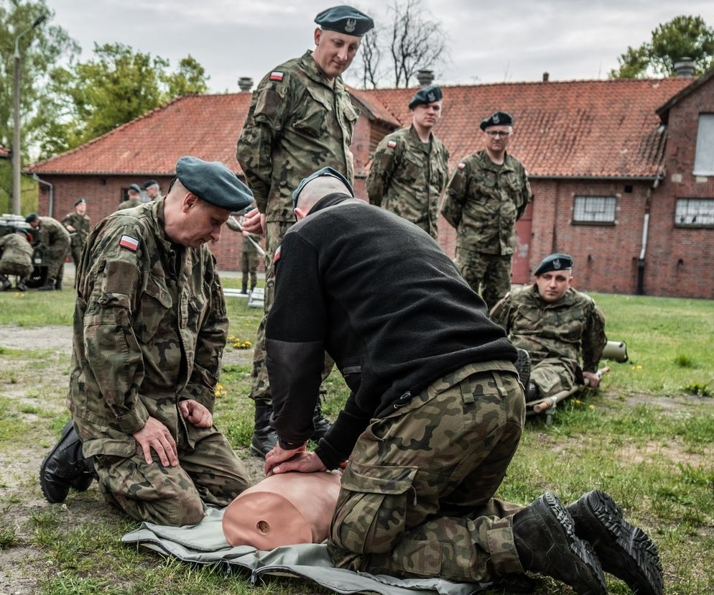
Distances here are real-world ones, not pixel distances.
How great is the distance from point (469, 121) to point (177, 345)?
28.2 meters

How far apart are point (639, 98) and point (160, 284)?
29085 millimetres

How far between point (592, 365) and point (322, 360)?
487 cm

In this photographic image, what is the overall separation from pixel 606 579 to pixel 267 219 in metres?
3.13

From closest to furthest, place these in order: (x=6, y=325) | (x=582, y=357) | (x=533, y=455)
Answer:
(x=533, y=455) → (x=582, y=357) → (x=6, y=325)

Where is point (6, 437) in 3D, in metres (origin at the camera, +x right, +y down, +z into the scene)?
(-2.25, 0.89, 5.10)

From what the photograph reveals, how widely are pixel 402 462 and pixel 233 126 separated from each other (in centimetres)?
3166

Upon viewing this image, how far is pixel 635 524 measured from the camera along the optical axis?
397 centimetres

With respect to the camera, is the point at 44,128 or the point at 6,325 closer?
the point at 6,325

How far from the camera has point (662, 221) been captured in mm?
26734

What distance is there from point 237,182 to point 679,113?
26.5 metres

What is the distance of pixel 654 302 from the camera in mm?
22750

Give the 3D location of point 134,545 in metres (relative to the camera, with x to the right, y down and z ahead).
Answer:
(-0.96, 1.06, 3.42)

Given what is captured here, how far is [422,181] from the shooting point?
816 centimetres

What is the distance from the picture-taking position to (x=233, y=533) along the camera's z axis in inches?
134

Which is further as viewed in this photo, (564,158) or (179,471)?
(564,158)

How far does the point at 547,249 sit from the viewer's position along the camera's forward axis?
27734 millimetres

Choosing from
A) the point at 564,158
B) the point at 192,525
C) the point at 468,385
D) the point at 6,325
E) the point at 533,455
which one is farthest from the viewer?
the point at 564,158

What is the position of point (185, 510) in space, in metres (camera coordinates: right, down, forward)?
(-0.78, 0.96, 3.61)

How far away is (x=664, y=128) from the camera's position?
2800 centimetres

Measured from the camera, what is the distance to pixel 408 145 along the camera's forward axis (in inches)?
321

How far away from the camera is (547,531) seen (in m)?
2.98
